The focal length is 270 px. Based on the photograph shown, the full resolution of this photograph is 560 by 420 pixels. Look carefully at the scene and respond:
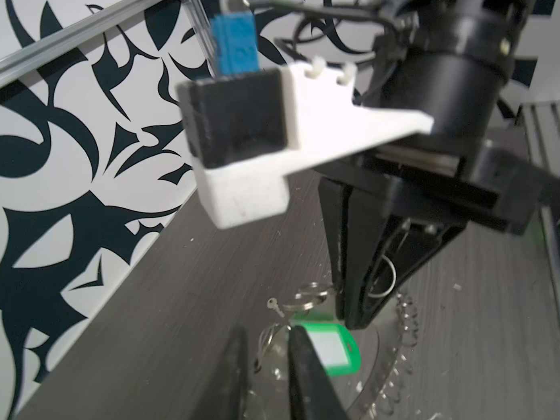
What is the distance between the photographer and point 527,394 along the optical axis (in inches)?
12.30

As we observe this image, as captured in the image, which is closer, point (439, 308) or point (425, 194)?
point (425, 194)

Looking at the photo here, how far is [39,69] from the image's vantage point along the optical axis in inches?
17.62

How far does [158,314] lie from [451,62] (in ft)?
1.828

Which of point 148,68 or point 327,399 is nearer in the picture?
point 327,399

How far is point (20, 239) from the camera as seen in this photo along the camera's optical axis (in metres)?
0.464

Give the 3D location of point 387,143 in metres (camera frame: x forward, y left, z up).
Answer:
(0.118, -0.046, 0.028)

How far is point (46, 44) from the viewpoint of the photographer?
16.67 inches

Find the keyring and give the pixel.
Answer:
[330,349]

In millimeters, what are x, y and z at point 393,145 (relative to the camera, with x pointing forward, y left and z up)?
(117, -48, 26)

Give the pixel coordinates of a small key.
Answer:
(273, 304)

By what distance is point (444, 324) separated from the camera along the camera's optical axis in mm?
373

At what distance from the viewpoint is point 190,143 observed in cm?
8.9

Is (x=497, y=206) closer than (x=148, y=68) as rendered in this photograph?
Yes

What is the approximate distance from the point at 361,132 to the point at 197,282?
503 millimetres

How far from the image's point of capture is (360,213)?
0.420 feet

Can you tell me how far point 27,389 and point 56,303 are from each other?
14.4cm

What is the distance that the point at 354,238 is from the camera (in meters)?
0.135

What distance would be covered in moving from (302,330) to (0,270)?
60.8 centimetres
